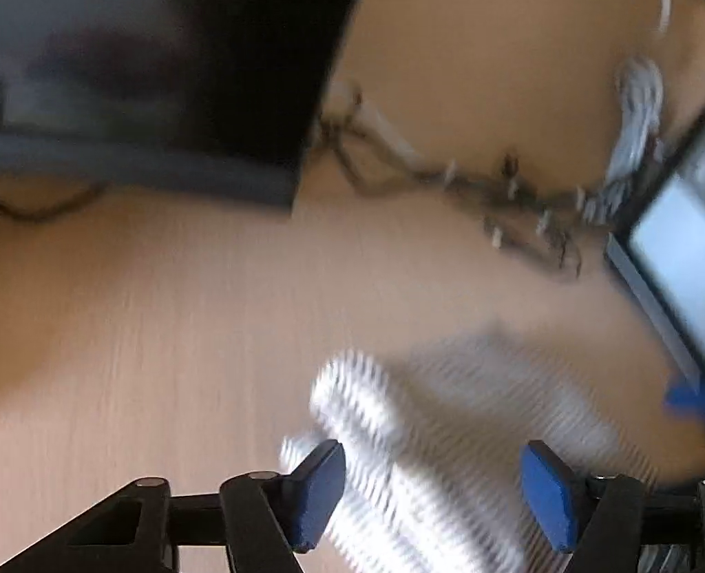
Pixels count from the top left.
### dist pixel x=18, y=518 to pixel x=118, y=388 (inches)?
3 inches

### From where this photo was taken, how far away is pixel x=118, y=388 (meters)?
0.23 meters

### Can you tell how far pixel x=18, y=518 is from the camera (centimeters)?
17 centimeters

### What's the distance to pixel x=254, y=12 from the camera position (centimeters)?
17 centimeters

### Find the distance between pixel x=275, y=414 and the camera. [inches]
10 inches

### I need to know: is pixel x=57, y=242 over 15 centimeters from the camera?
yep

